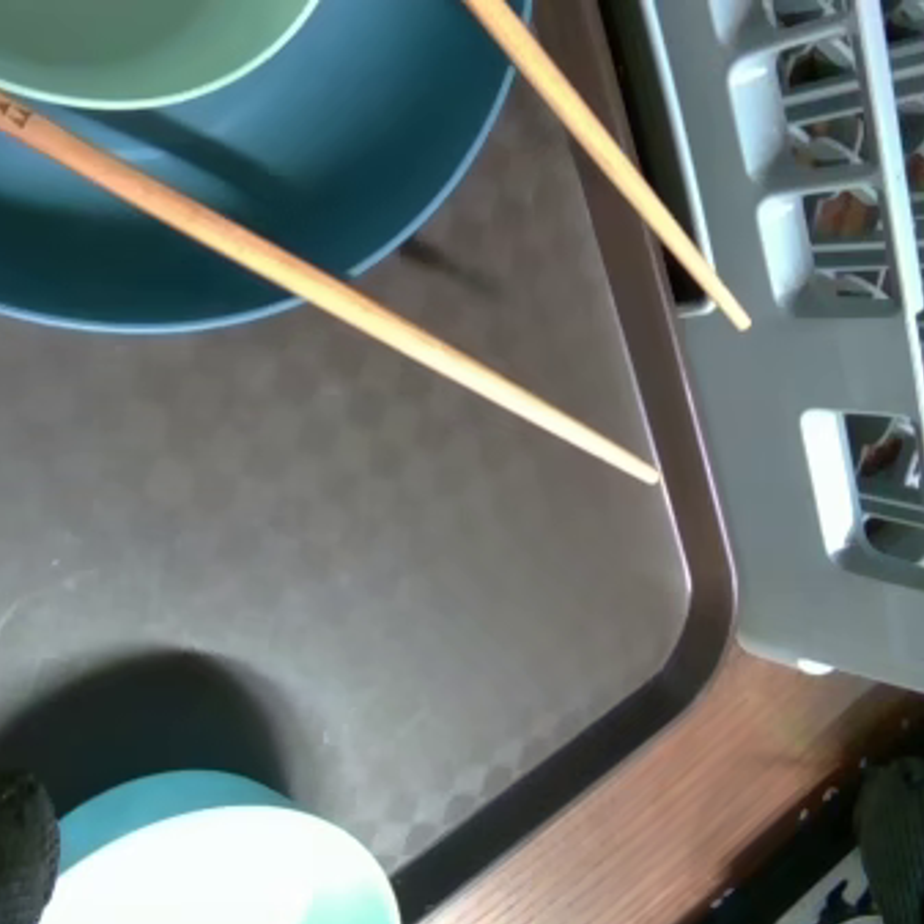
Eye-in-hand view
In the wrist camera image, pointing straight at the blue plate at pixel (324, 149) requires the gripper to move up.
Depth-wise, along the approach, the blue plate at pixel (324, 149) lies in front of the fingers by 18.2 cm.
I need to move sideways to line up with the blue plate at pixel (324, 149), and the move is 3.3 cm left.
